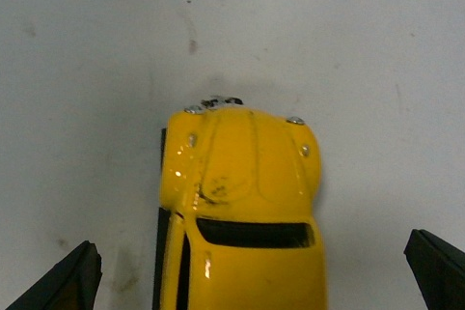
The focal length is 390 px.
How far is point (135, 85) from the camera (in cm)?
13.7
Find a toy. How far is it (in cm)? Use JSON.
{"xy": [239, 270], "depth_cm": 9.3}
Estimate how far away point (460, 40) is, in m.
0.181
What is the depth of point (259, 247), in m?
0.096
